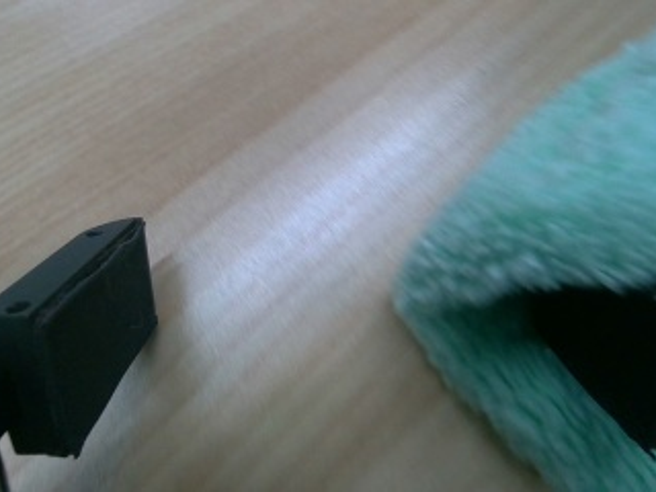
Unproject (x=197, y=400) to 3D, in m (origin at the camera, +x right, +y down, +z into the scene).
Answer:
(-0.028, 0.033, 0.094)

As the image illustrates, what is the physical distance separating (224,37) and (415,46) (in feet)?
0.179

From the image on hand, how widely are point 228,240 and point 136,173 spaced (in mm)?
30

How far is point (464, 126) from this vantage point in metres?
0.121

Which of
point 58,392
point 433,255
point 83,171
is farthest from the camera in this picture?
point 83,171

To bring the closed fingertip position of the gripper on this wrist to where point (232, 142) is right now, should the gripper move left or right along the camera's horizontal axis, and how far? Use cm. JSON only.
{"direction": "left", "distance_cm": 3.1}

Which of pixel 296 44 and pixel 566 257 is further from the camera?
pixel 296 44

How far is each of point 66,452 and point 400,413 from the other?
0.207ft

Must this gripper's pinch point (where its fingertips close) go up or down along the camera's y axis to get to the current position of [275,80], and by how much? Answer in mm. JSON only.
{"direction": "up", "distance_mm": 47}

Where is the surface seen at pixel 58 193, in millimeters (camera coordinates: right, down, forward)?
(-66, -13, 107)

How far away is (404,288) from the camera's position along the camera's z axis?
0.101m

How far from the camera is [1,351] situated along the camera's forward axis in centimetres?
5.9

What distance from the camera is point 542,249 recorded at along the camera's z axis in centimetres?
7.7

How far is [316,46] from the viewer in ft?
0.414

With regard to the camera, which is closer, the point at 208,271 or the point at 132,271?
the point at 132,271

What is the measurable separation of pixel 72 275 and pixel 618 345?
8.8cm

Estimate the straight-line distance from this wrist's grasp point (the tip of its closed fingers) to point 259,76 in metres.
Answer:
0.055

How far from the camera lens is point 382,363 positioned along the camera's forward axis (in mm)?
99

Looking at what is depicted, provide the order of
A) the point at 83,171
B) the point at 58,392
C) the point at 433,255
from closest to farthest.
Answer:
the point at 58,392 → the point at 433,255 → the point at 83,171

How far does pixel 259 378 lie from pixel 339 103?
0.242ft

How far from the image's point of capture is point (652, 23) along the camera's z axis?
0.137 meters

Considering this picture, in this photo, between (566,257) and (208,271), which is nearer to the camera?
(566,257)

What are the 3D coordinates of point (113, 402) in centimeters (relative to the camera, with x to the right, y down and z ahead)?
(-4.6, 3.3, 9.3)

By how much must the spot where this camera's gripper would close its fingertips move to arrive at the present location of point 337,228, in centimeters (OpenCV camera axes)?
(-0.4, -0.6, -0.3)

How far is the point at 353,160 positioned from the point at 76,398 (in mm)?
80

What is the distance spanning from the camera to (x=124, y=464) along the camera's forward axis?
89 mm

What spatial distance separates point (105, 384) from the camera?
0.073 m
